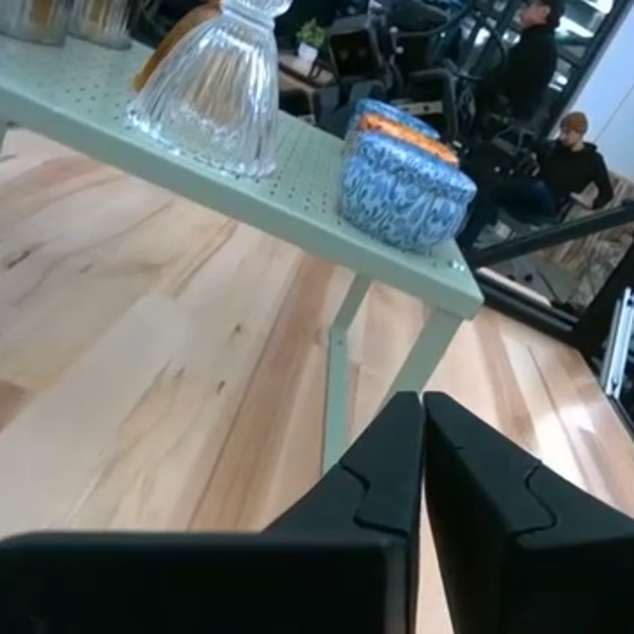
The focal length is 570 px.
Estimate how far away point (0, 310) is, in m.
0.318
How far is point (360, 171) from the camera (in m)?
0.253
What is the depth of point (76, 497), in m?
0.241
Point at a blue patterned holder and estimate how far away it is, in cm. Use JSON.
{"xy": [405, 192], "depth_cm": 25.0}
